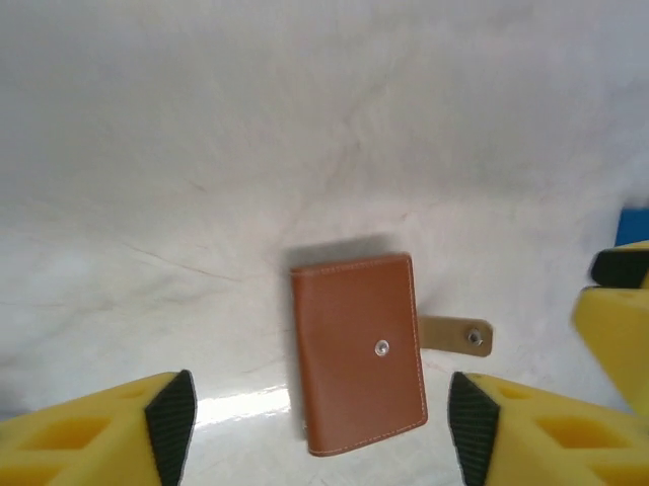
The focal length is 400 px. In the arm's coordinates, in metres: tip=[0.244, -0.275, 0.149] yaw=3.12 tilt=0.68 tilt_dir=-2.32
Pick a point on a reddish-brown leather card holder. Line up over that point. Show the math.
Reddish-brown leather card holder: at (363, 395)
Where the gripper would land: (204, 320)
Error right in the picture ≈ 0.083 m
Error up in the picture ≈ -0.045 m
Picture right, in the arm's axes = (cos(yaw), sin(yaw)) = (cos(3.12), sin(3.12)) = (-1.000, 0.022)
Picture up, in the arm's axes = (-sin(yaw), cos(yaw)) = (-0.022, -1.000)
Move = error right × picture right + error up × picture up = 0.083 × (-1.000, 0.022) + (-0.045) × (-0.022, -1.000) = (-0.082, 0.047) m
New position = tip + move = (0.244, -0.275) + (-0.082, 0.047) = (0.162, -0.228) m
Distance to move = √((-0.082)² + 0.047²) = 0.095 m
Lined up before the move (within 0.02 m)? 0.095 ≥ 0.02, so no
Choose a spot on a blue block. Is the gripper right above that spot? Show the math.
Blue block: at (634, 220)
Where the gripper would land: (204, 320)
Error right in the picture ≈ 0.375 m
Error up in the picture ≈ 0.064 m
Picture right, in the arm's axes = (cos(yaw), sin(yaw)) = (cos(3.12), sin(3.12)) = (-1.000, 0.022)
Picture up, in the arm's axes = (-sin(yaw), cos(yaw)) = (-0.022, -1.000)
Move = error right × picture right + error up × picture up = 0.375 × (-1.000, 0.022) + 0.064 × (-0.022, -1.000) = (-0.376, -0.056) m
New position = tip + move = (0.244, -0.275) + (-0.376, -0.056) = (-0.132, -0.331) m
Distance to move = √((-0.376)² + (-0.056)²) = 0.380 m
Lined up (within 0.02 m)? 0.380 ≥ 0.02, so no
